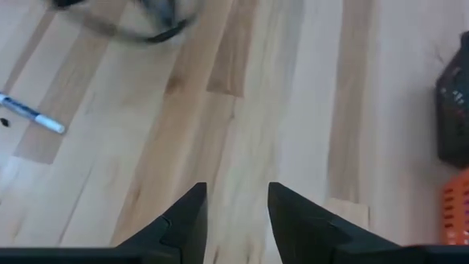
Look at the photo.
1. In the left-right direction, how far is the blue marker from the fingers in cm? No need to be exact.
left: 24
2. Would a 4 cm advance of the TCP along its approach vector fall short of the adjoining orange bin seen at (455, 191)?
Yes.
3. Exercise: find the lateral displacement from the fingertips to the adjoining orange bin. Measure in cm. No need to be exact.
right: 18
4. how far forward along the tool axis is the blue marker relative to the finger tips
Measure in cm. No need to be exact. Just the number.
19
